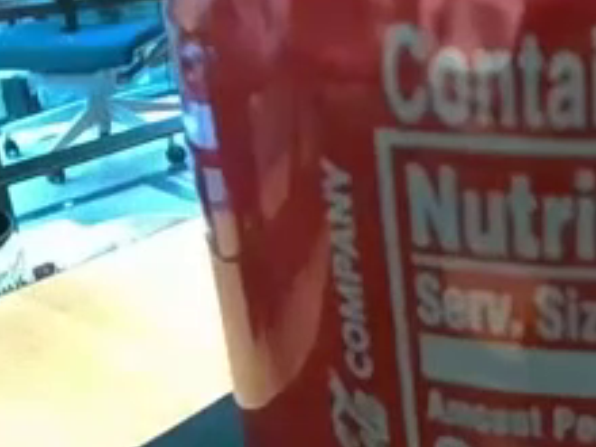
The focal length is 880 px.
**What's the as-the-crow-flies distance from the spot at pixel (594, 123) to the spot at pixel (82, 304)? Measure in inches.**
around 8.4 inches

**Of the spot at pixel (429, 177) and the spot at pixel (82, 304), which one is farther from the camera?**
the spot at pixel (82, 304)

**How far back from the lens is the spot at pixel (77, 329)? Measure in inches.**
around 9.3 inches

